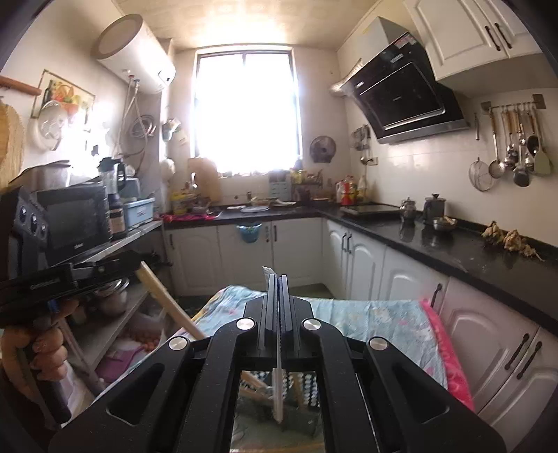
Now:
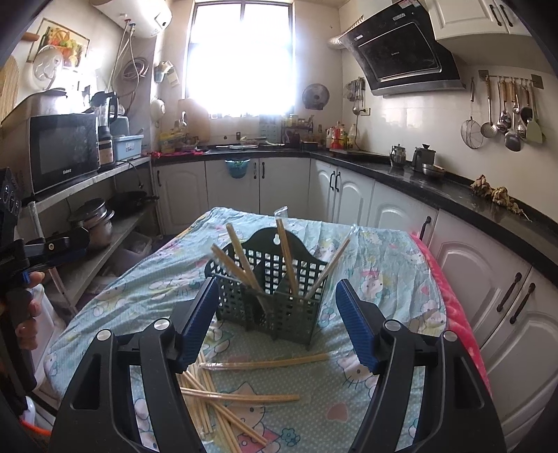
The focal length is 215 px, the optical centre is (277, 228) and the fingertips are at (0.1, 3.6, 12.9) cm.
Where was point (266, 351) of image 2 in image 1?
[275, 441]
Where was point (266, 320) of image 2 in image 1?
[275, 417]
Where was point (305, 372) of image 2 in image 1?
out of view
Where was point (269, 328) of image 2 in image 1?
[278, 422]
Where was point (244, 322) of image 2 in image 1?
[256, 416]
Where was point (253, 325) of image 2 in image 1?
[264, 419]
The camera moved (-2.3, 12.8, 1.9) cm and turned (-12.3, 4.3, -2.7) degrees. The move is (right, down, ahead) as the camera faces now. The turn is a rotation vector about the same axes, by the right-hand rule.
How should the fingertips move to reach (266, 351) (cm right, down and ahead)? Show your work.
In image 1: (275, 441)
Lens distortion: too large to triangulate
Estimated depth ≈ 29.2 cm
Right of the camera ≈ -1.7 cm
Down from the camera ≈ 19.0 cm
Offset = (right, down, depth) − fingertips = (-1.7, 19.0, 29.2) − (0.1, 3.6, 12.9) = (-1.8, 15.4, 16.3) cm
Between the fingers? no
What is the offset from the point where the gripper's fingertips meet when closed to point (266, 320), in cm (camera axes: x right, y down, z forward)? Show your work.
In image 1: (275, 417)
Lens distortion: too large to triangulate
Estimated depth ≈ 31.4 cm
Right of the camera ≈ -1.7 cm
Down from the camera ≈ 14.2 cm
Offset = (right, down, depth) − fingertips = (-1.7, 14.2, 31.4) − (0.1, 3.6, 12.9) = (-1.8, 10.6, 18.5) cm
Between the fingers? no
